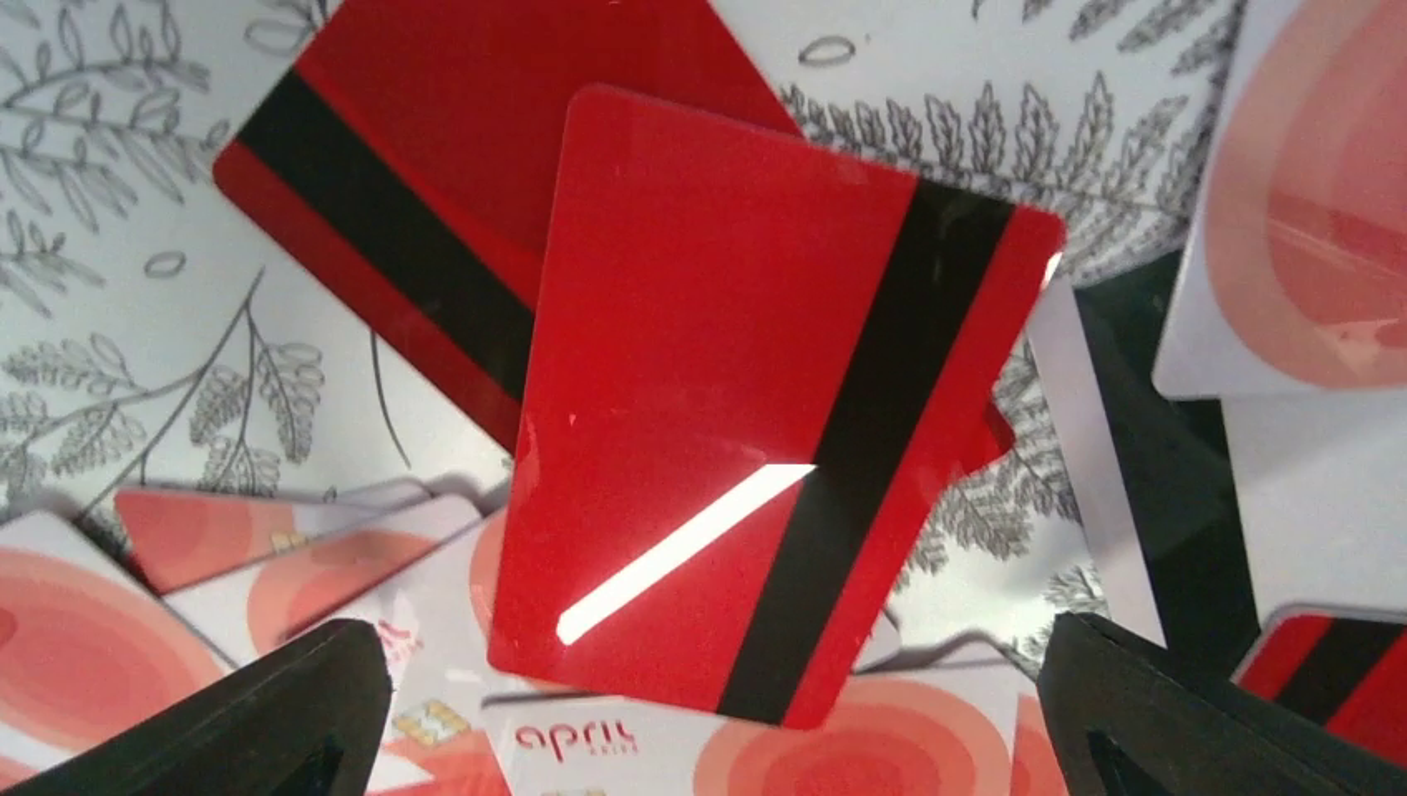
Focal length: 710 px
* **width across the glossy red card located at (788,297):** 5.5 cm
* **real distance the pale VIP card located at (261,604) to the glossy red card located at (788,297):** 9.5 cm
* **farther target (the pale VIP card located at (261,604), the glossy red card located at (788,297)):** the pale VIP card
